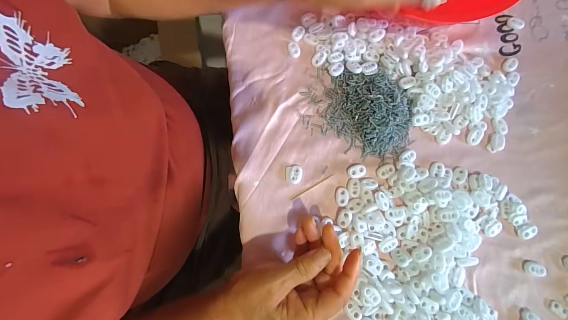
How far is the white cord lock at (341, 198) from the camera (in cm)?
33.5
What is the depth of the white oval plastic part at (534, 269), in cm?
32.5
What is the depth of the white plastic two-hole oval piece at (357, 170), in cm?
34.2
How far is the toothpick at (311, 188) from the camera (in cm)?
33.8
